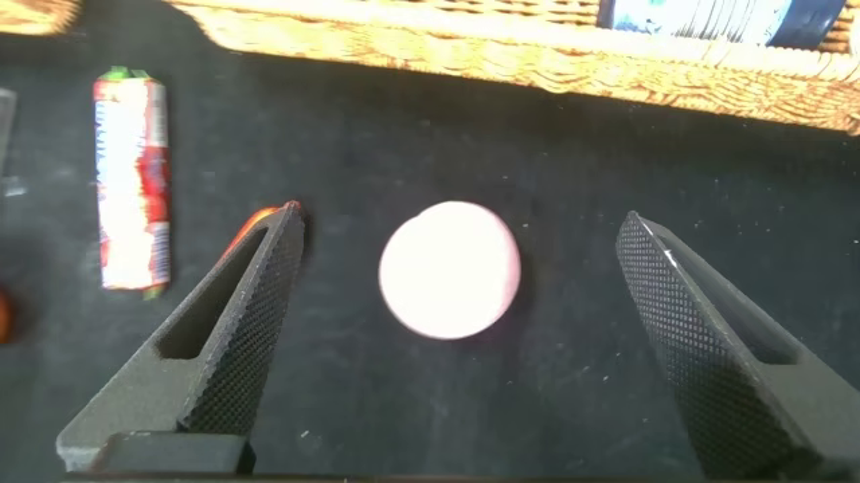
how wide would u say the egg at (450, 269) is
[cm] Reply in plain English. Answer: The width across the egg at (450, 269) works out to 7.1 cm.
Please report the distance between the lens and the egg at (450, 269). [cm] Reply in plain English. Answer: The egg at (450, 269) lies at roughly 21.4 cm from the camera.
